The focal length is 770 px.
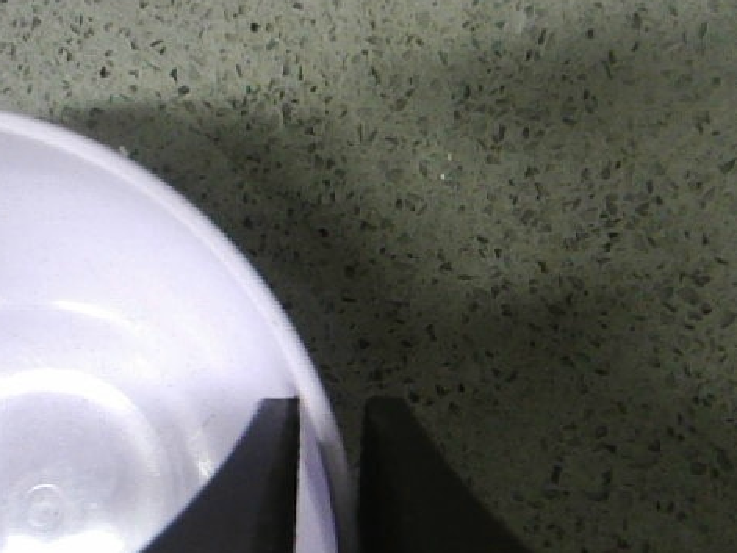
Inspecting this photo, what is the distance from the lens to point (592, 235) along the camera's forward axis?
0.17 metres

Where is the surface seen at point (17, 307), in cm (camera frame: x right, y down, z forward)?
(-7.1, 0.6, 15.5)

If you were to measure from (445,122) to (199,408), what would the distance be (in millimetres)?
79

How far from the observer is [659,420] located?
0.523ft

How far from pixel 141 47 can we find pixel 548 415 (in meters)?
0.12

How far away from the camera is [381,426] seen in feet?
0.35

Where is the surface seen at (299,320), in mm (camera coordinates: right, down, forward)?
(-15, 9, 166)

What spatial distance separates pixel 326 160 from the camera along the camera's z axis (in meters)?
0.17

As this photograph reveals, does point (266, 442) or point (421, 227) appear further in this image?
point (421, 227)

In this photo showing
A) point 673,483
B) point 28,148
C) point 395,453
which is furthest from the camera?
point 673,483

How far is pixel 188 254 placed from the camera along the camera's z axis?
129 millimetres

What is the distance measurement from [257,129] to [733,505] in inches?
4.84

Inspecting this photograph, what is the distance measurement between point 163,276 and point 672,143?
10.8 centimetres

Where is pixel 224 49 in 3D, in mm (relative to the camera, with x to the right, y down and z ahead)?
(-32, -51, 172)

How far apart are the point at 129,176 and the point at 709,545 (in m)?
0.13

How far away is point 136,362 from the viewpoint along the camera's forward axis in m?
0.15

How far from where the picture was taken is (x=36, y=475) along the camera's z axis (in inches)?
6.20

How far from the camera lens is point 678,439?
15.9 centimetres

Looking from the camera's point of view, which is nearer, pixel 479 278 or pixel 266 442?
pixel 266 442

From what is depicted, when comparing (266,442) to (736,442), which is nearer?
(266,442)

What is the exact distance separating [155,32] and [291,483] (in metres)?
0.12

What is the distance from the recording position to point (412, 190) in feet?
0.55

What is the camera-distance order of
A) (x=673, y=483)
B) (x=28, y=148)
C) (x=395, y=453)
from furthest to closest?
(x=673, y=483)
(x=28, y=148)
(x=395, y=453)
